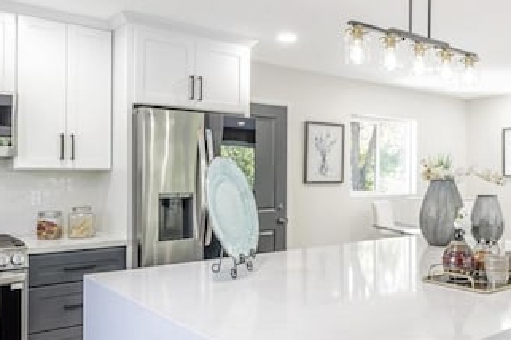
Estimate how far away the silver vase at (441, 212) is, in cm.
275.2
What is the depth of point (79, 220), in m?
3.56
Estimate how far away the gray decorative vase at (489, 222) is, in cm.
234.6
